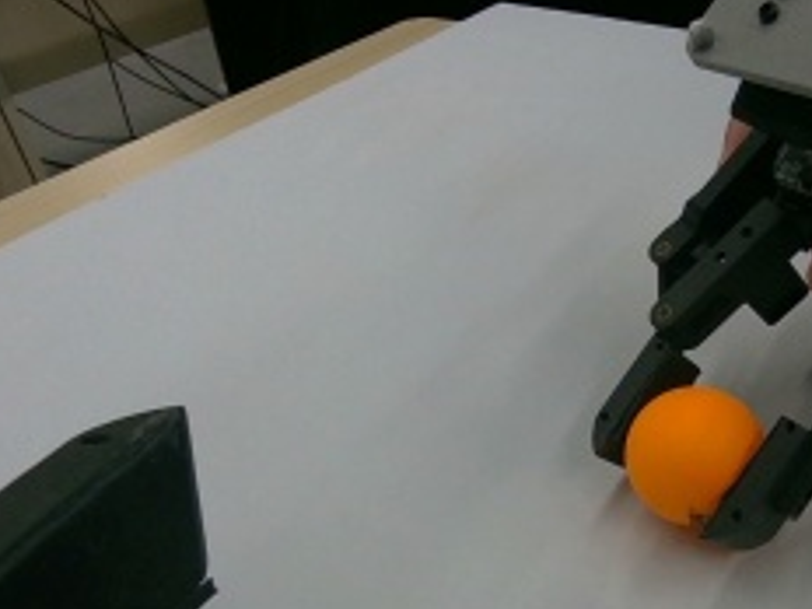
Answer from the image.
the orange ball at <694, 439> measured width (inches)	1.3
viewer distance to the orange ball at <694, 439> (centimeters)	21.0
